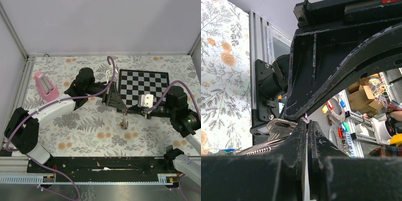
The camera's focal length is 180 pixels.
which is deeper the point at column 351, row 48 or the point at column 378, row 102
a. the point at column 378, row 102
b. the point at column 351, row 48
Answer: a. the point at column 378, row 102
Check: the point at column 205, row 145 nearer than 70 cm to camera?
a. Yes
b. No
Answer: a. Yes
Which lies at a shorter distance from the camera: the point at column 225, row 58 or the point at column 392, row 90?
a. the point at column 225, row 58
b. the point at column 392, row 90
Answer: a. the point at column 225, row 58
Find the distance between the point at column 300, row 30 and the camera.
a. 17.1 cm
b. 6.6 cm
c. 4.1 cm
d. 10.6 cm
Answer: a. 17.1 cm
